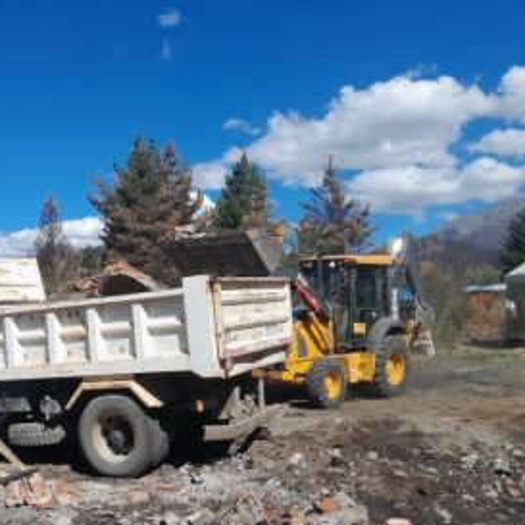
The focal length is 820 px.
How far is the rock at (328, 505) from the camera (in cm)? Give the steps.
Edge pixels: (314, 504), (341, 504)
True size ≈ 20.6 cm
Apparent size = 341 - 314 = 27 px
Depth = focal length · true size / apparent size = 820 · 20.6 / 27 = 625.6 cm
